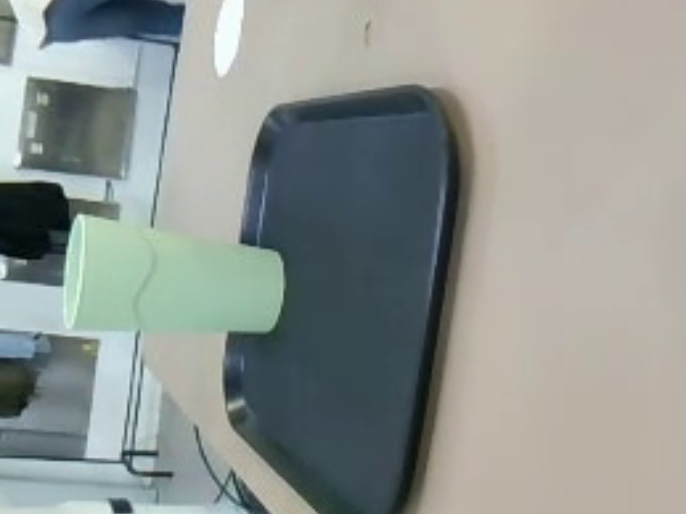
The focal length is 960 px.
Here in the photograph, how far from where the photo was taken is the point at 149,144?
14.158 feet

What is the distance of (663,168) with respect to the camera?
357 mm

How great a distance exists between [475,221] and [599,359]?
12.3cm

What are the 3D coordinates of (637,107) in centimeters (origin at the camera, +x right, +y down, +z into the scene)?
(11.9, -6.0, 37.5)

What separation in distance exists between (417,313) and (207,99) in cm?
56.1

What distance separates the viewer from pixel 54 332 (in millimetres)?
4182

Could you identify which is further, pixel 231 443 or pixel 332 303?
pixel 231 443

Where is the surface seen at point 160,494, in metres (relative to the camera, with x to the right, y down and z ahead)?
(-0.843, 1.110, 4.343)

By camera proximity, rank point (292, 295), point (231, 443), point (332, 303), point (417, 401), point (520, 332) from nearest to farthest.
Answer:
point (520, 332) → point (417, 401) → point (332, 303) → point (292, 295) → point (231, 443)

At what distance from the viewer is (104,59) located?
420.5 cm

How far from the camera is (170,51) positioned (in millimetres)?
4335

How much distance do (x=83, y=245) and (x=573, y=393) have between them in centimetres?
39.1

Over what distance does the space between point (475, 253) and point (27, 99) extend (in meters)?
3.952

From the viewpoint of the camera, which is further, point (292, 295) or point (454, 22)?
point (292, 295)

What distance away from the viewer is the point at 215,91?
3.229 ft

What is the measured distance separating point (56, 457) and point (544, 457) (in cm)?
416.3

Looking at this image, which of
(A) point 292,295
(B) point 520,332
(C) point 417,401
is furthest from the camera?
(A) point 292,295

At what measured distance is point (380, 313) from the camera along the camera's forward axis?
1.861 ft

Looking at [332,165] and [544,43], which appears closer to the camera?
[544,43]

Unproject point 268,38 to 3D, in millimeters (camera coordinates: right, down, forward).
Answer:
(-64, -195, 840)

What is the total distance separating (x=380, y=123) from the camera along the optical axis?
0.590 metres

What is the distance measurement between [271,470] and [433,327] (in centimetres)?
26.0

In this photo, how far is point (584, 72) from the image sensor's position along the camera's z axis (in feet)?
1.346
